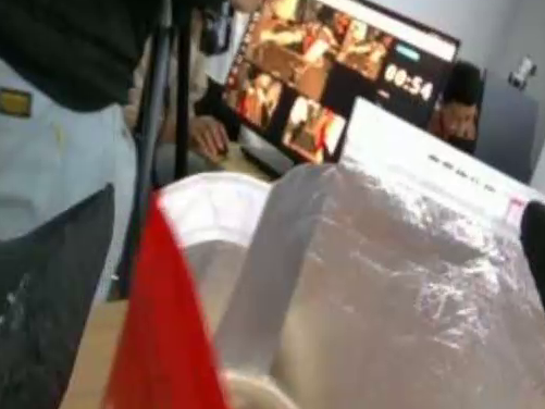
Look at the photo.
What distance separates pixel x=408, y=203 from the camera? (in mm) about 396 millimeters
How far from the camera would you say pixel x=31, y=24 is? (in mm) about 791 millimeters
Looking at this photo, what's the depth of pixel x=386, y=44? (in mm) about 1364 millimeters
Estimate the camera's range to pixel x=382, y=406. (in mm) about 417 millimeters
